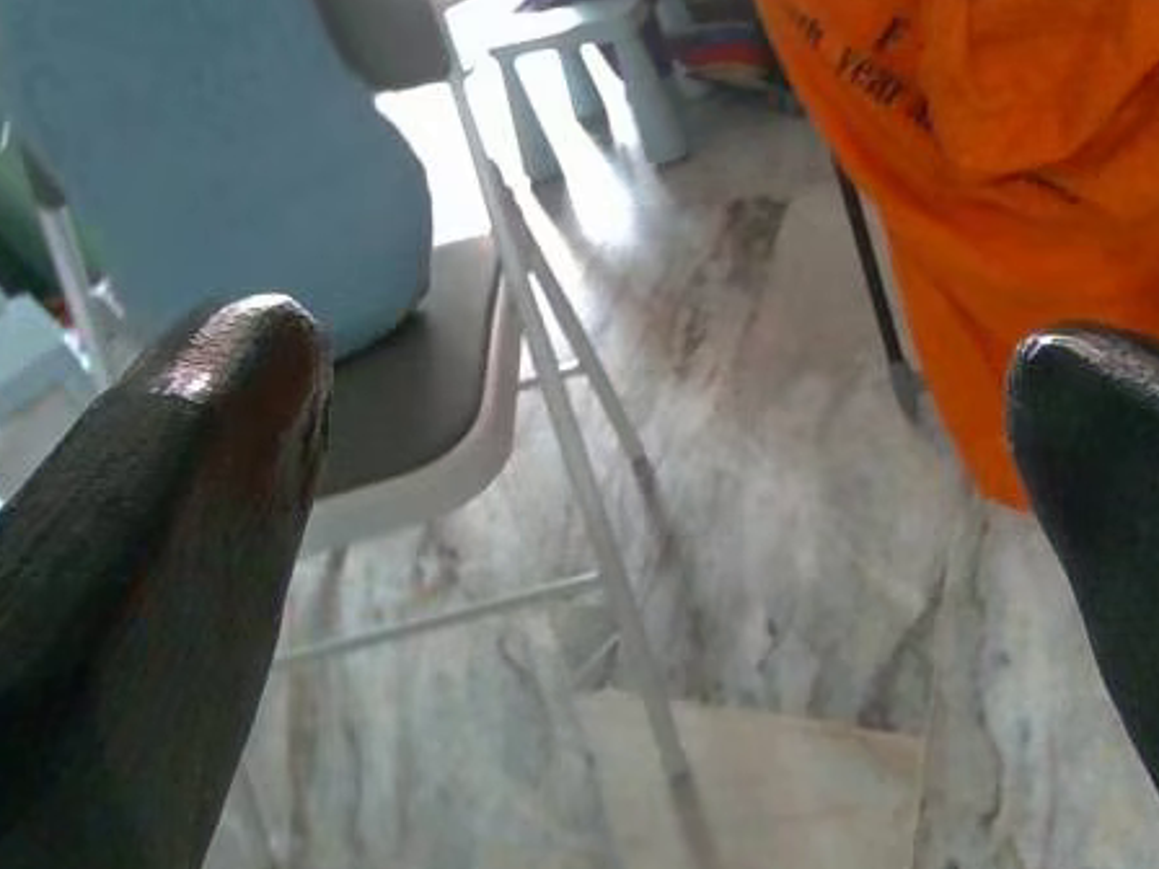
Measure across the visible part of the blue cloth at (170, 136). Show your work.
Actual span ~ 25.9 cm
Opposite edges: (67, 197), (330, 43)
Apparent span = sqrt((330 - 67)**2 + (197 - 43)**2) = 305 px
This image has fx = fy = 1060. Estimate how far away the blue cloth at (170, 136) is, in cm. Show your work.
Depth = focal length * actual span / apparent span = 1060 * 25.9 / 305 = 90.0 cm
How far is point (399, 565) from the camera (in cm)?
126.8
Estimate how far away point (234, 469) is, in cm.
7.6
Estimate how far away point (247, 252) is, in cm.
86.5
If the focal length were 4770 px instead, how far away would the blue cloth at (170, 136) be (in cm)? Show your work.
Depth = focal length * actual span / apparent span = 4770 * 25.9 / 305 = 405.1 cm
